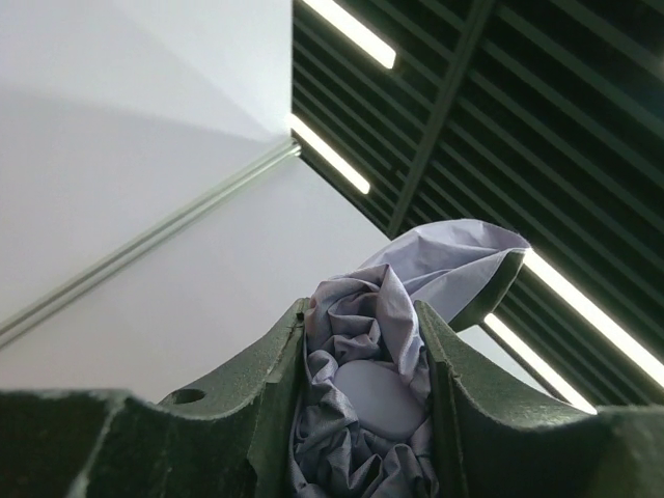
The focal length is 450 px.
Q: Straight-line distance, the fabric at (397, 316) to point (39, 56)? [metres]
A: About 0.588m.
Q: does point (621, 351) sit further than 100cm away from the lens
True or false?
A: True.
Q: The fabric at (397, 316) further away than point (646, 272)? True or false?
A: False.
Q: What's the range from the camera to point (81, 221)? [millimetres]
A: It's about 760mm away.
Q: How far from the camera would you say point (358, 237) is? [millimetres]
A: The depth is 949mm.
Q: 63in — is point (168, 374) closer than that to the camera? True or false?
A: True.
